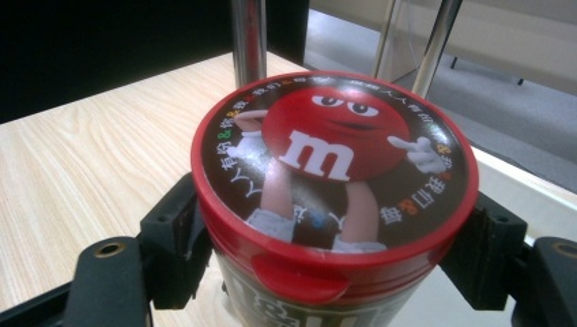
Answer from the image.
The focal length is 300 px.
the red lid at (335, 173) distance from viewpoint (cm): 6.4
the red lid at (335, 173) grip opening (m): 0.062
